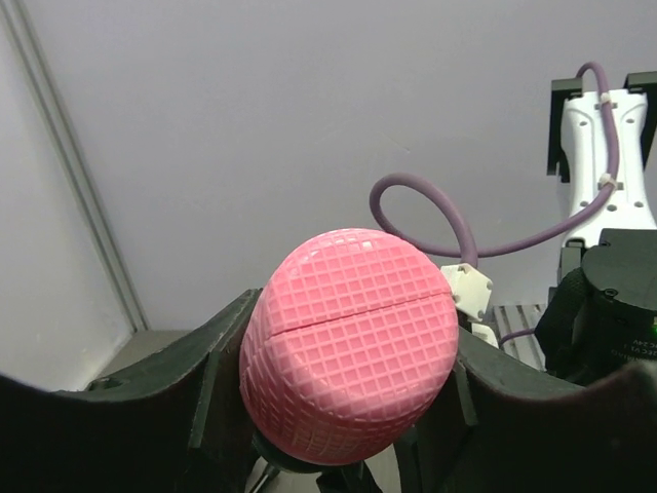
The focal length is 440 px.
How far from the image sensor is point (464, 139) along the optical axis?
0.68m

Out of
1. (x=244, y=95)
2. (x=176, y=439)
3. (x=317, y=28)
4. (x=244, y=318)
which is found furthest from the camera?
(x=244, y=95)

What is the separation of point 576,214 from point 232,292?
683 millimetres

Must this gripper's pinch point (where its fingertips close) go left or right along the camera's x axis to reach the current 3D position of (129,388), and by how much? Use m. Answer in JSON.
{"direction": "left", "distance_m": 0.033}

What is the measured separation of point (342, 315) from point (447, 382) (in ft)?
0.08

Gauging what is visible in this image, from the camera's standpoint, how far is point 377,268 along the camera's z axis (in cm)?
9.5

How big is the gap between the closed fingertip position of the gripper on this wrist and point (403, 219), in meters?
0.61

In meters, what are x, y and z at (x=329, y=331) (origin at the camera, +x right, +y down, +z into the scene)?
(0.000, 0.017, 0.087)

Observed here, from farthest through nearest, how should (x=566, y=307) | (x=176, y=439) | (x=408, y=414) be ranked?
1. (x=566, y=307)
2. (x=408, y=414)
3. (x=176, y=439)

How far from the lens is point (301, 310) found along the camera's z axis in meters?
0.09

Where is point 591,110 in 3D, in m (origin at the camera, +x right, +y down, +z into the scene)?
(0.224, -0.115, 0.367)

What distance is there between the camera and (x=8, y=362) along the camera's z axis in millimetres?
674

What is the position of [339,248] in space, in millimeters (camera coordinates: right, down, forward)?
(2, 0, 98)

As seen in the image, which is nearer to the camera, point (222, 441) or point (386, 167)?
point (222, 441)

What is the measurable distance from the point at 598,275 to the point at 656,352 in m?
0.04

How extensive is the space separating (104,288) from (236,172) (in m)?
0.37

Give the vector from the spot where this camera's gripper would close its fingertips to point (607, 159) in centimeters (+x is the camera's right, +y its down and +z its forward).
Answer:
(21.2, -8.5, 18.2)

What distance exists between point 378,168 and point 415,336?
650 mm

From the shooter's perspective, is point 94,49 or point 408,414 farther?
point 94,49

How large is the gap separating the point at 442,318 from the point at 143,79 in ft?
2.52

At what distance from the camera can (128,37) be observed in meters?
0.70

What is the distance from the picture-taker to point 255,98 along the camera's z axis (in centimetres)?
70.7

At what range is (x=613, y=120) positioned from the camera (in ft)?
1.14

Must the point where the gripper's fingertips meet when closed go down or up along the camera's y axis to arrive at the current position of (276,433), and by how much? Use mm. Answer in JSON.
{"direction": "down", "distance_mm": 21}

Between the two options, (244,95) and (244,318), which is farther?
(244,95)

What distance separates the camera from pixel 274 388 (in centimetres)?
8.6

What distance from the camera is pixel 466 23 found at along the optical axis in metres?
0.61
